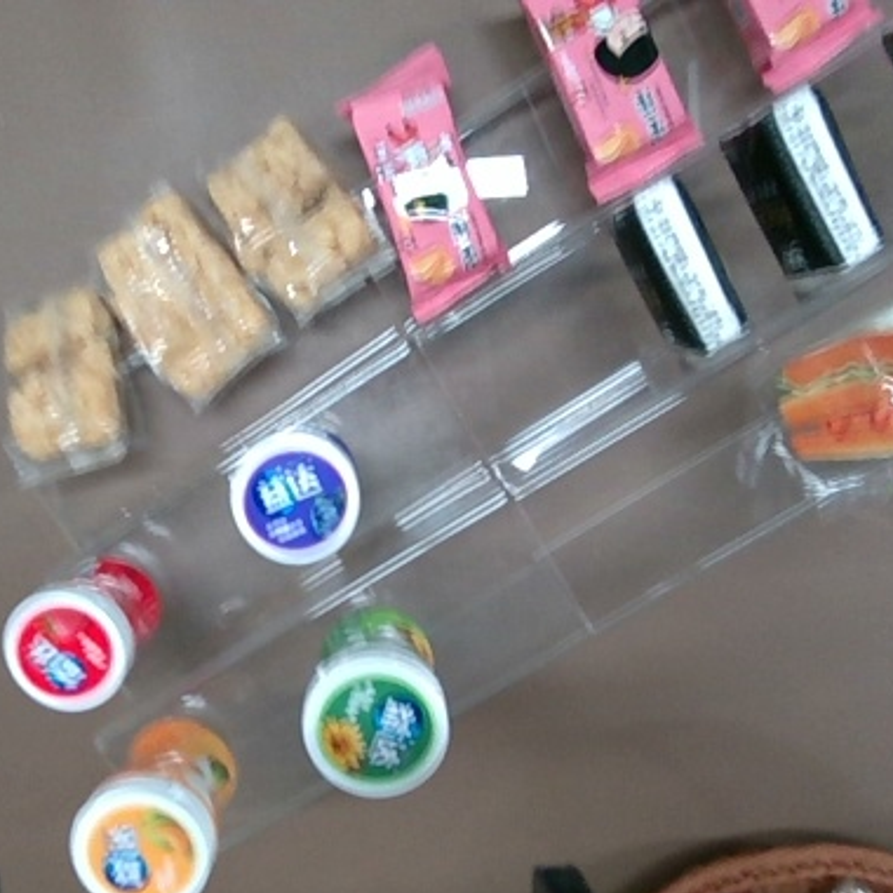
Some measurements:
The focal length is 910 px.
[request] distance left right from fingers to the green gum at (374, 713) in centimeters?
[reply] 2.5 to the right
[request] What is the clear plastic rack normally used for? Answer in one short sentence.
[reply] It is used to hold and display small items.
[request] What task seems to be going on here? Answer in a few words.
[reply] Sorting or arranging packaged snacks
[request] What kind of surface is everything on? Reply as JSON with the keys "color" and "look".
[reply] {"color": "grayish brown", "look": "plain and smooth"}
